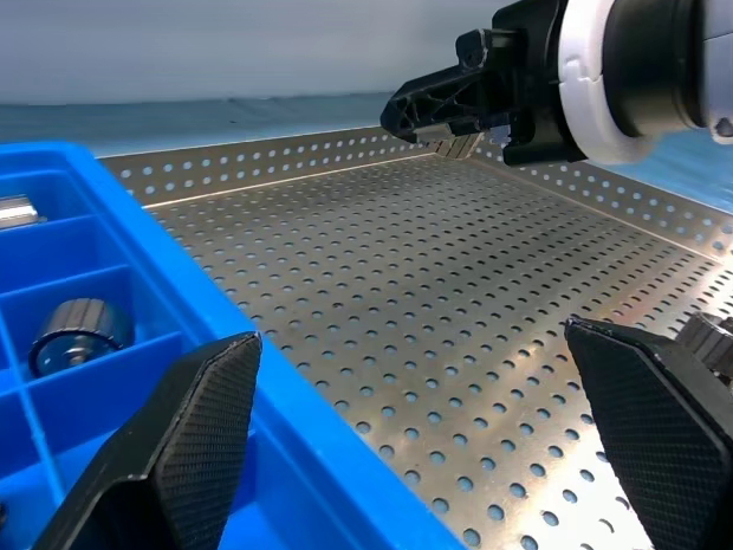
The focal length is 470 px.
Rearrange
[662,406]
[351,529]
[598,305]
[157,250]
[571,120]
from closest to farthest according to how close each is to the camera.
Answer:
[662,406]
[351,529]
[571,120]
[157,250]
[598,305]

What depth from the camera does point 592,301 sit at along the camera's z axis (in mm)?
320

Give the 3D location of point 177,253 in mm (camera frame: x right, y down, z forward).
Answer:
(-75, -8, 186)

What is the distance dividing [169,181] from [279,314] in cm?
16.2

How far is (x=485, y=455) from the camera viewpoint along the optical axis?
20.4 cm

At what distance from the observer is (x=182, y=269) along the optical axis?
0.583 feet

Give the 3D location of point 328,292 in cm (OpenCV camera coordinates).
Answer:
(-2.4, 1.1, 28.7)

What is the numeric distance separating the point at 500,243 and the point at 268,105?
365mm

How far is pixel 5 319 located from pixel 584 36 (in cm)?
23.0

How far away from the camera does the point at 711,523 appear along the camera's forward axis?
0.06m

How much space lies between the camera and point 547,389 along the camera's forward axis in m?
0.24

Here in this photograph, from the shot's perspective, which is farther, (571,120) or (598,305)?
(598,305)

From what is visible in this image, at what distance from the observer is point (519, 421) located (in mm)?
223

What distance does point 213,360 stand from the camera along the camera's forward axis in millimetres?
83

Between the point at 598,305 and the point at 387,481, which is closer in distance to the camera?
the point at 387,481

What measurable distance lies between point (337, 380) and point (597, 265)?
0.793ft

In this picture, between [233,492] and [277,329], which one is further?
[277,329]

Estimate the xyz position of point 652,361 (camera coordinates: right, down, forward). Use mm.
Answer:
(47, 14, 76)

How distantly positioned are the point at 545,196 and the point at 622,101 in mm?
340

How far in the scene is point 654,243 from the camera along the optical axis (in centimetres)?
40.8

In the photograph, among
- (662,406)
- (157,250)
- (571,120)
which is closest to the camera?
(662,406)

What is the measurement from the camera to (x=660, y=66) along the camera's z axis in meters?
0.13

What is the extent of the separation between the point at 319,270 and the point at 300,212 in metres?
0.08
